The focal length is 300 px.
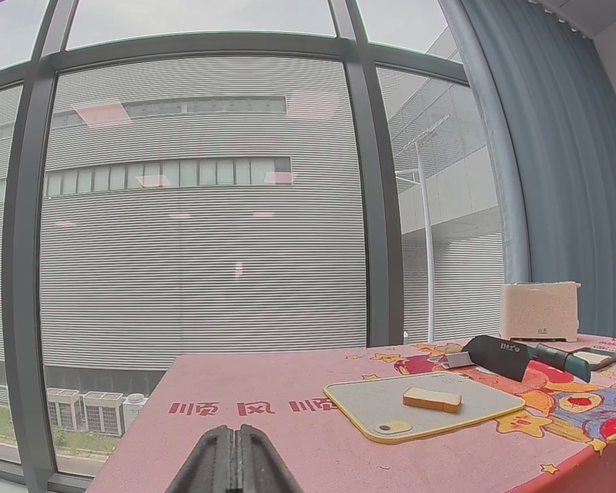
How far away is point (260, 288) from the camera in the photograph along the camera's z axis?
115.5 cm

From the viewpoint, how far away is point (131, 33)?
112.7 cm

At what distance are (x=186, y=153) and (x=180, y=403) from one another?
1.041 meters

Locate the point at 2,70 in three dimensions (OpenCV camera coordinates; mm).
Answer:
(-1409, -966, 873)

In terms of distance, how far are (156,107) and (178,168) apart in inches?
12.26

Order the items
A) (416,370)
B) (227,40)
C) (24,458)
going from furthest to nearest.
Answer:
1. (227,40)
2. (24,458)
3. (416,370)

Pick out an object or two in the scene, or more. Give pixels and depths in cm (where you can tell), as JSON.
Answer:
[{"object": "cream toaster", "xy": [539, 312]}, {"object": "grey cutting board", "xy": [374, 398], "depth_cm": 41.2}]

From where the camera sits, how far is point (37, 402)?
784 mm

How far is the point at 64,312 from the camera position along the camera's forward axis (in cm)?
93.2

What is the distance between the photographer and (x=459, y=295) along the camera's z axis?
49.82 inches

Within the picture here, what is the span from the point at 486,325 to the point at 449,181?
649mm

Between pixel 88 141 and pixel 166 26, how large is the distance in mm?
687

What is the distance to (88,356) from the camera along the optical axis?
937mm

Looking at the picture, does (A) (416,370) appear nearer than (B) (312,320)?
Yes

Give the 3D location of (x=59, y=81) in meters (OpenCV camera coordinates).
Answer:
(-1.113, -0.853, 1.021)

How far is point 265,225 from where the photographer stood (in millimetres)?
1190

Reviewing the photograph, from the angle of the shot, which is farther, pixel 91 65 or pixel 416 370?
pixel 91 65

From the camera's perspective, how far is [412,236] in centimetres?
122.7
